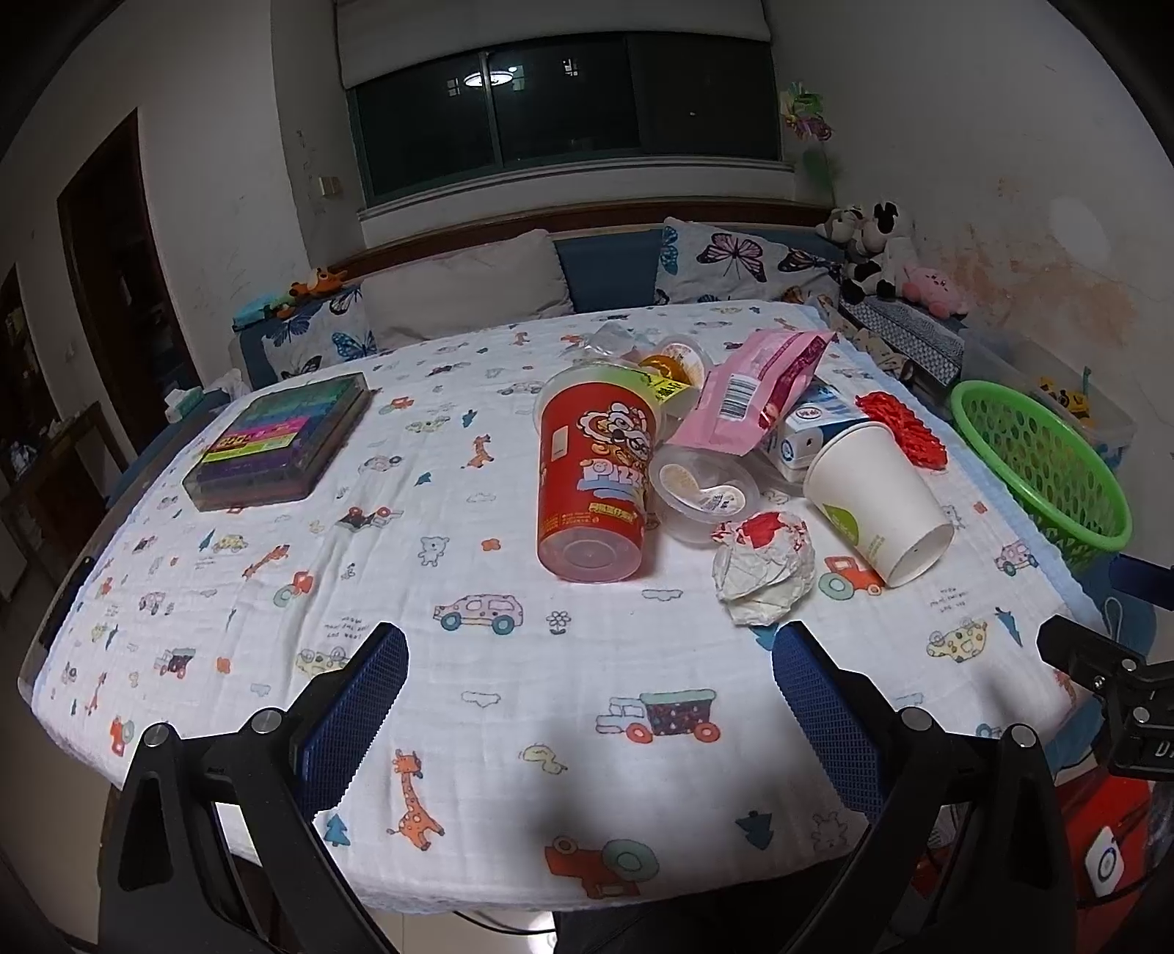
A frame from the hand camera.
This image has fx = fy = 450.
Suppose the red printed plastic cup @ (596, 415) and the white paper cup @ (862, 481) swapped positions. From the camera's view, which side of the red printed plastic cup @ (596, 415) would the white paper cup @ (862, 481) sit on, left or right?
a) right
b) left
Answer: b)
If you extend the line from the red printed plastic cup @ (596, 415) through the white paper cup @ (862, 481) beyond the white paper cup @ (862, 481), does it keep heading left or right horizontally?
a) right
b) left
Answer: a)
